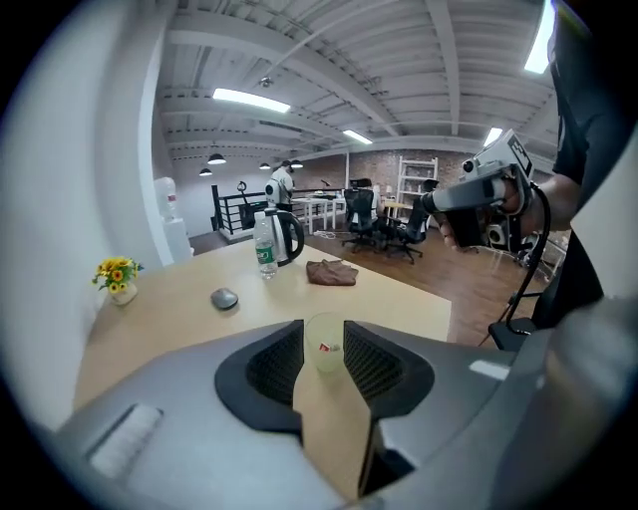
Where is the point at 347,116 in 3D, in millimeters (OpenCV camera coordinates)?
(677, -3405, 2983)

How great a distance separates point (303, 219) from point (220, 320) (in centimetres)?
395.7

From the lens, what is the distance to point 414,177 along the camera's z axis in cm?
361.2

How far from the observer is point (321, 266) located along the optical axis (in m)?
0.557

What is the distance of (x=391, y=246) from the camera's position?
2637 millimetres

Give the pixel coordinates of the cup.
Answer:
[325,346]

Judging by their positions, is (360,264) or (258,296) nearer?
(258,296)

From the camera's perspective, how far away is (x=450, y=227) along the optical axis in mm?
167

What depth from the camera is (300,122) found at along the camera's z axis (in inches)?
123.67

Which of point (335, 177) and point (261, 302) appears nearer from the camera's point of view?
point (261, 302)

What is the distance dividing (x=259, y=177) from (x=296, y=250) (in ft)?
19.931

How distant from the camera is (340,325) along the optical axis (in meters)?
0.253

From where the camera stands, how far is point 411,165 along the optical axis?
370.6 cm

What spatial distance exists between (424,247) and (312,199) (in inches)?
105.14

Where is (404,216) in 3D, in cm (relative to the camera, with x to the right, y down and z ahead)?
(255.2, -107.0, 418.2)

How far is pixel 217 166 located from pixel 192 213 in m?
1.834

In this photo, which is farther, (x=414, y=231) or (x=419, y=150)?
(x=419, y=150)

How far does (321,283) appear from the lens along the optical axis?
0.482 m
